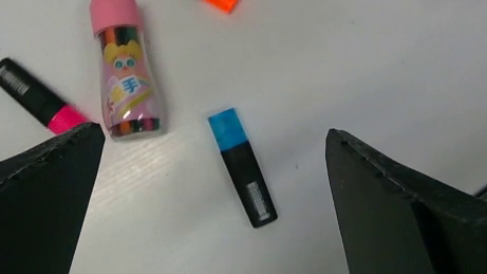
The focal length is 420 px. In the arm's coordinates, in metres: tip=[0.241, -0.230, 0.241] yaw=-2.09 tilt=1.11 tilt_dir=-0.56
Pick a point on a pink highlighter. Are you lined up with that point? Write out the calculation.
Pink highlighter: pixel (45, 106)
Going straight down, the gripper lands at: (201, 164)
Error right in the picture ≈ -0.135 m
Error up in the picture ≈ 0.046 m
Picture right, in the arm's axes = (cos(yaw), sin(yaw)) = (cos(-2.09), sin(-2.09)) = (-0.496, -0.868)
Picture up, in the arm's axes = (-sin(yaw), cos(yaw)) = (0.868, -0.496)
Move = error right × picture right + error up × picture up = -0.135 × (-0.496, -0.868) + 0.046 × (0.868, -0.496) = (0.107, 0.094) m
New position = tip + move = (0.241, -0.230) + (0.107, 0.094) = (0.348, -0.136) m
Distance to move = √(0.107² + 0.094²) = 0.142 m
Lined up (within 0.02 m)? 0.142 ≥ 0.02, so no
